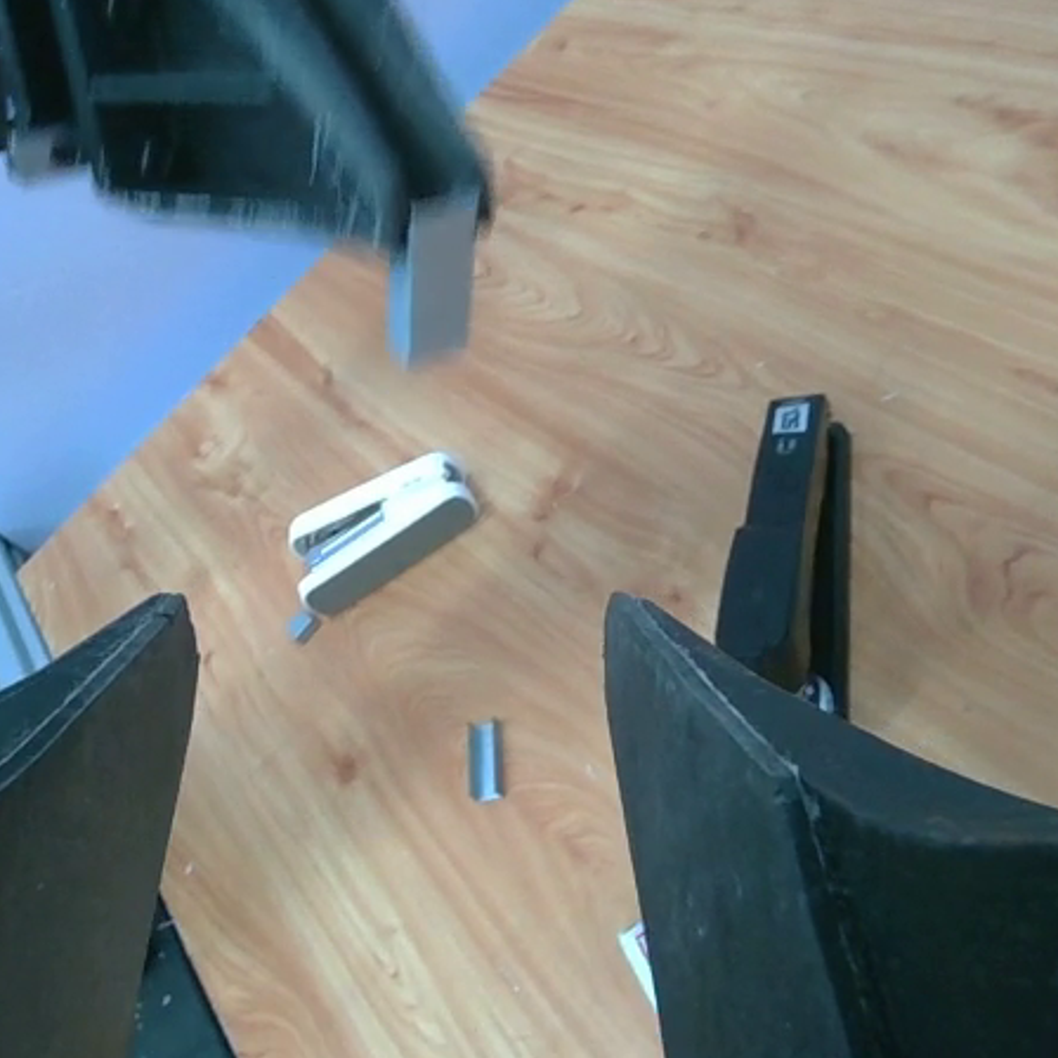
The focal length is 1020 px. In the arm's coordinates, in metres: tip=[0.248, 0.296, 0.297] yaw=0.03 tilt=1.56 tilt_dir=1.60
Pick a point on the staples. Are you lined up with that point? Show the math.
Staples: at (433, 291)
Where the gripper would land, going straight down: (810, 1013)
Offset right in the image ≈ 0.020 m, ignoring height (the point only appears left of the landing spot because of the viewpoint)
Offset up in the image ≈ 0.050 m
Image right, in the arm's axes = (cos(yaw), sin(yaw)) = (cos(0.03), sin(0.03)) = (1.000, 0.030)
Image up, in the arm's axes = (-sin(yaw), cos(yaw)) = (-0.030, 1.000)
Move = offset right × image right + offset up × image up = 0.020 × (1.000, 0.030) + 0.050 × (-0.030, 1.000) = (0.018, 0.051) m
New position = tip + move = (0.248, 0.296) + (0.018, 0.051) = (0.266, 0.347) m
Length of the move = √(0.018² + 0.051²) = 0.054 m
Lined up (within 0.02 m)? 0.054 ≥ 0.02, so no
